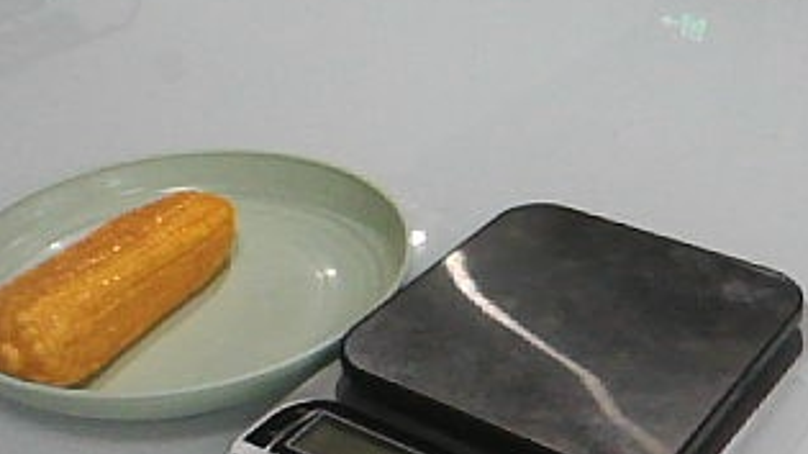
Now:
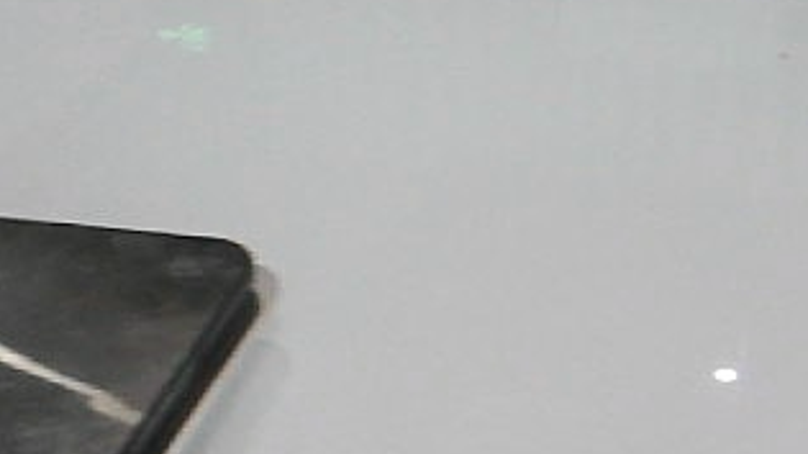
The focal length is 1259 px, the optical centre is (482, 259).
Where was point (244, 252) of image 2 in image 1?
[797, 288]
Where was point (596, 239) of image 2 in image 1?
out of view
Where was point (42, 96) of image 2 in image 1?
[602, 93]
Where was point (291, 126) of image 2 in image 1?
out of view
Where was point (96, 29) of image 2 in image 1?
[654, 35]
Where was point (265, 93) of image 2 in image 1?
out of view
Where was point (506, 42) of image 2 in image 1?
out of view
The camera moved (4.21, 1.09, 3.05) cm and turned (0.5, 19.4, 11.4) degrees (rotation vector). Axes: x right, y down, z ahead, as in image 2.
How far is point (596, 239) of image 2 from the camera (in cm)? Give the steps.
Same point in image 1: out of view, so can't triangulate
Estimated depth ≈ 55.7 cm
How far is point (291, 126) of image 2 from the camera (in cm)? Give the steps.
Same point in image 1: out of view, so can't triangulate
Estimated depth ≈ 66.1 cm
